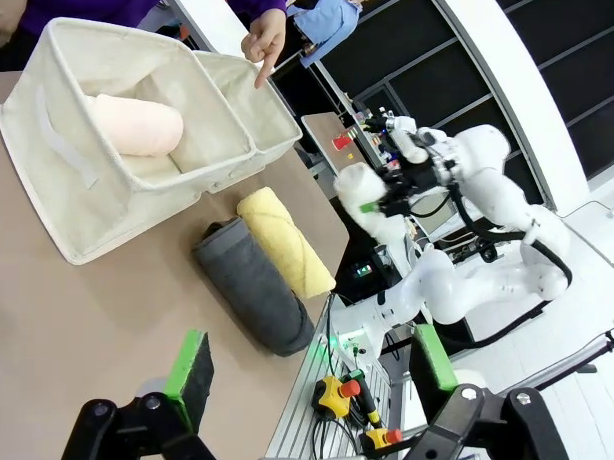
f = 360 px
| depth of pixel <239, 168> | 56.4 cm. |
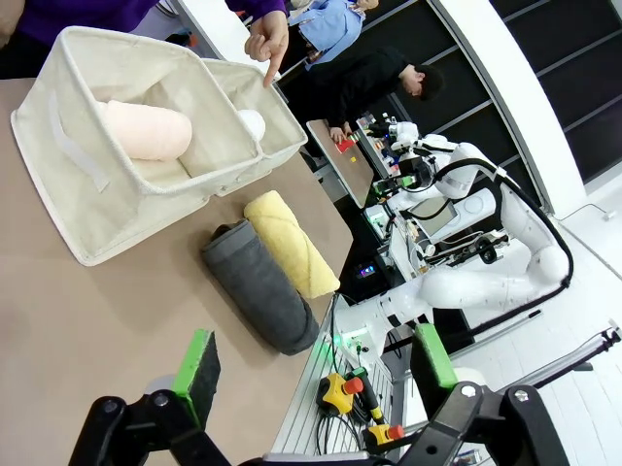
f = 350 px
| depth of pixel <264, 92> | 76.6 cm. |
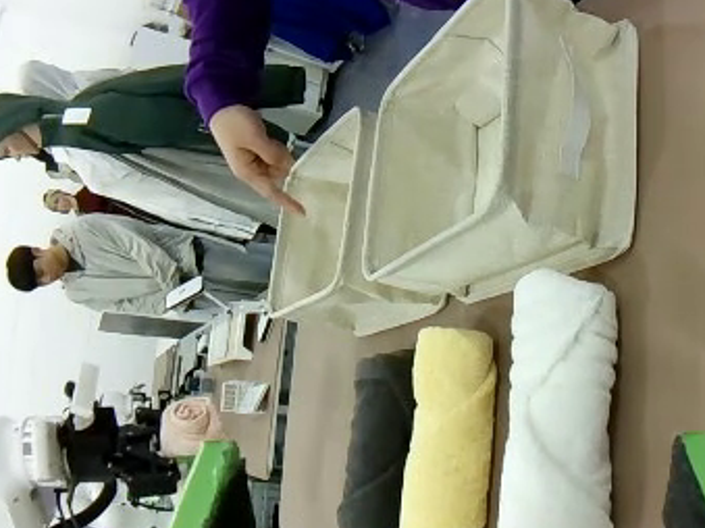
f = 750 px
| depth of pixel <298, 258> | 106.4 cm. |
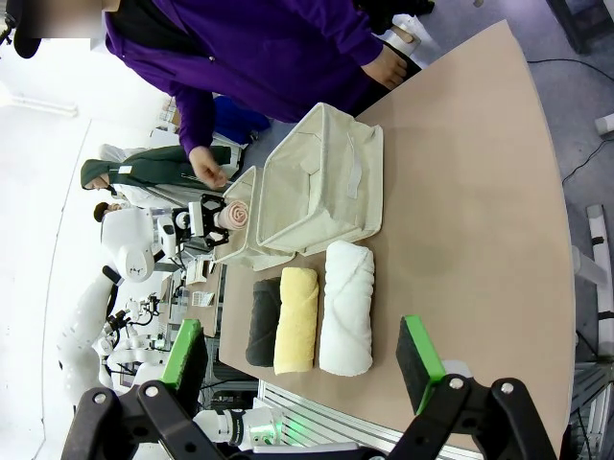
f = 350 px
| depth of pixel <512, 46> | 39.1 cm. |
